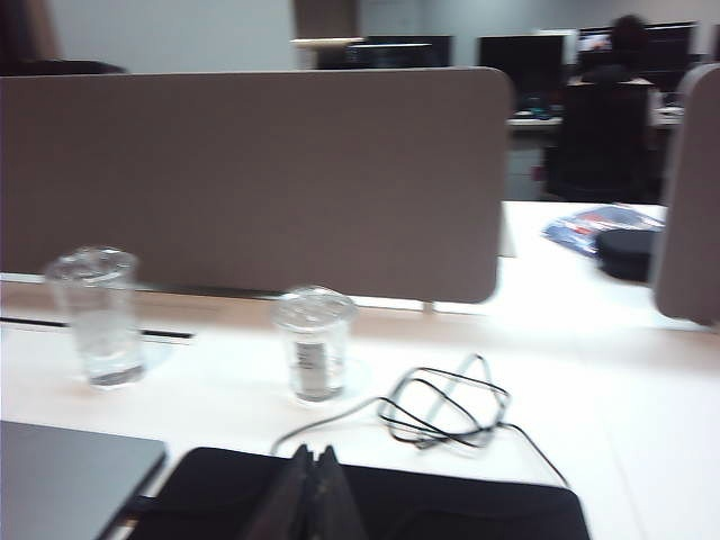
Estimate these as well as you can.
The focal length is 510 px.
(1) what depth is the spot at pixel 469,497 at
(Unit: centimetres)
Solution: Looks like 43.7 centimetres.
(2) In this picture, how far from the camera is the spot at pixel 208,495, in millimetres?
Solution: Around 444 millimetres.
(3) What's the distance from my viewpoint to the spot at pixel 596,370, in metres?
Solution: About 0.622 metres.
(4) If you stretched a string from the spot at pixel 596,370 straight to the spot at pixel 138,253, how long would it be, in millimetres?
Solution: Straight line: 698 millimetres.
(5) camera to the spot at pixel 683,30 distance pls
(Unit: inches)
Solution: Estimated at 125.1 inches.
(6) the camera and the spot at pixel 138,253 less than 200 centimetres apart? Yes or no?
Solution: Yes.
